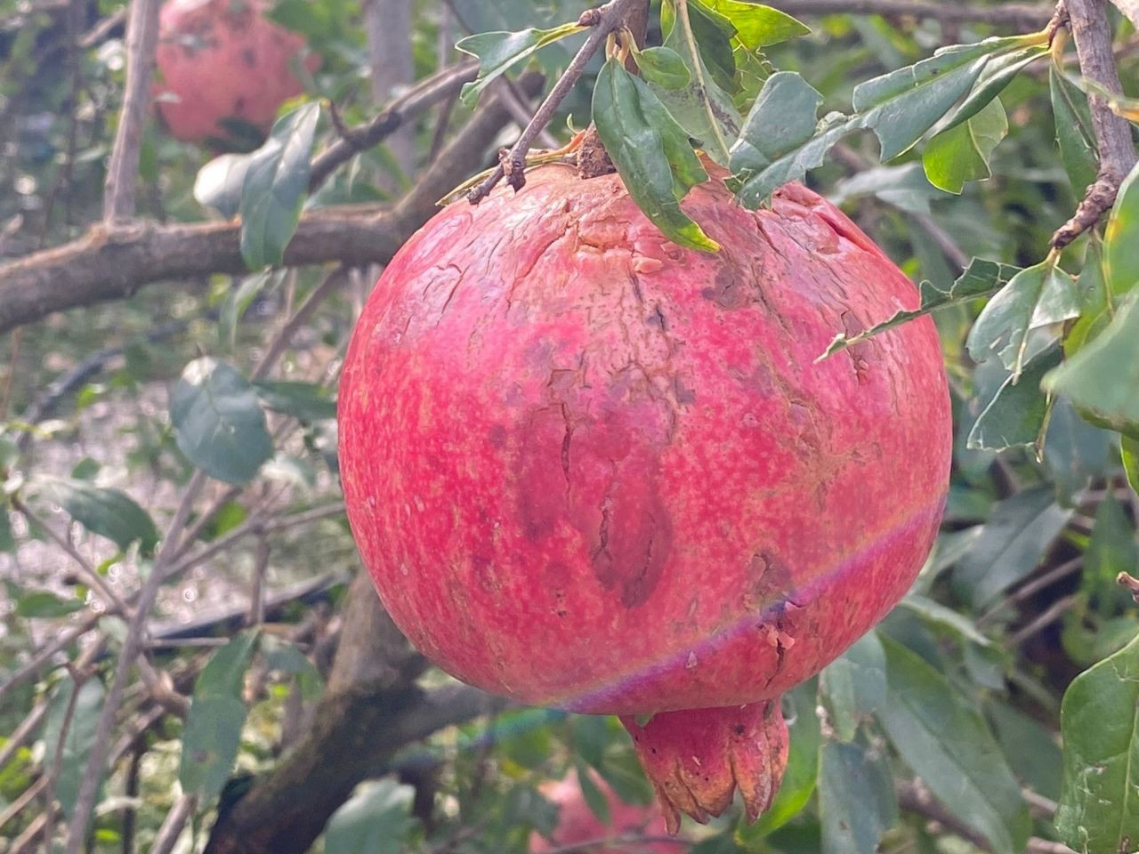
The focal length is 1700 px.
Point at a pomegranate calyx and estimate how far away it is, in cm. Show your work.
Pixel: (712, 759)
Opposite edges: (642, 765), (786, 751)
Span in the image = sqrt((786 - 642)**2 + (765 - 751)**2) = 145 px
Actual span ~ 2.4 cm
Depth = focal length * actual span / span in the image = 1700 * 2.4 / 145 = 28.1 cm
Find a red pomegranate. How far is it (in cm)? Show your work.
Pixel: (645, 462)
Opposite edges: (376, 288), (882, 616)
Span in the image = sqrt((882 - 376)**2 + (616 - 288)**2) = 603 px
Actual span ~ 9.2 cm
Depth = focal length * actual span / span in the image = 1700 * 9.2 / 603 = 25.9 cm
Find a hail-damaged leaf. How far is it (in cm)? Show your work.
Pixel: (648, 151)
Opposite edges: (605, 65), (703, 249)
Span in the image = sqrt((703 - 605)**2 + (249 - 65)**2) = 208 px
Actual span ~ 3.1 cm
Depth = focal length * actual span / span in the image = 1700 * 3.1 / 208 = 25.3 cm
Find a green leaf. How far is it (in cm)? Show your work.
Pixel: (939, 297)
Opposite edges: (822, 354), (1016, 268)
Span in the image = sqrt((1016 - 822)**2 + (354 - 268)**2) = 212 px
Actual span ~ 3.0 cm
Depth = focal length * actual span / span in the image = 1700 * 3.0 / 212 = 24.1 cm
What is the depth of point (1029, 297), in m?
0.232
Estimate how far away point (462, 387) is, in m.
0.259
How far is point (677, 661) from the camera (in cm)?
25.9
